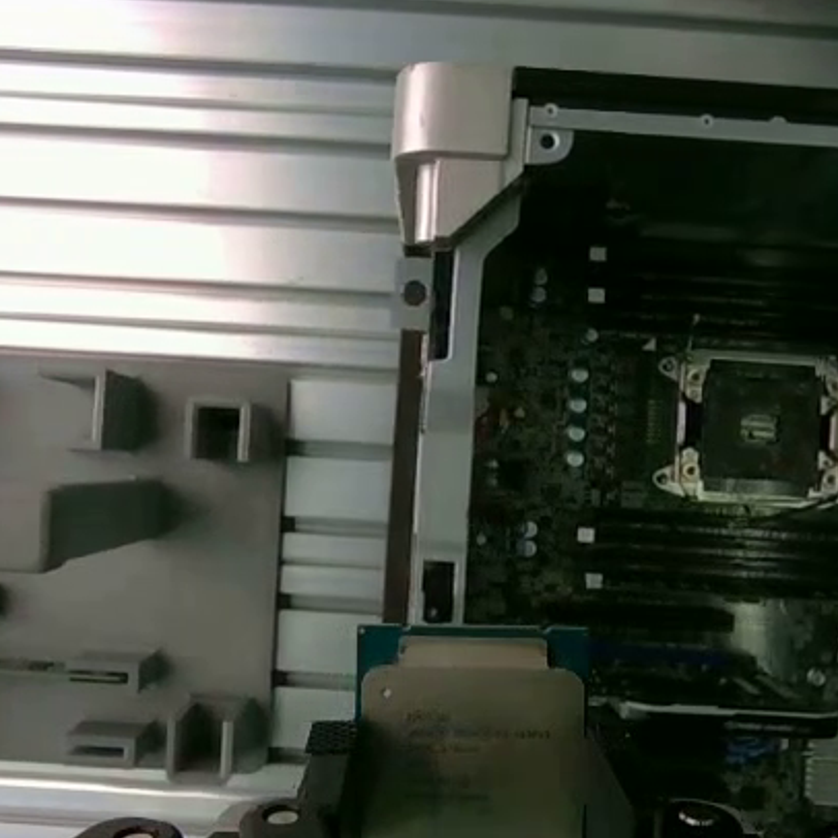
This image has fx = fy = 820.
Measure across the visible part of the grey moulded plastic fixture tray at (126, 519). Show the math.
True size ~ 20.5 cm
Opposite edges: (44, 760), (66, 361)
Size in pixels = sqrt((66 - 44)**2 + (760 - 361)**2) = 400 px
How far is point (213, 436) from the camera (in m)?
0.40
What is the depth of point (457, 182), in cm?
26.1
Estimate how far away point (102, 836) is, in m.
0.10
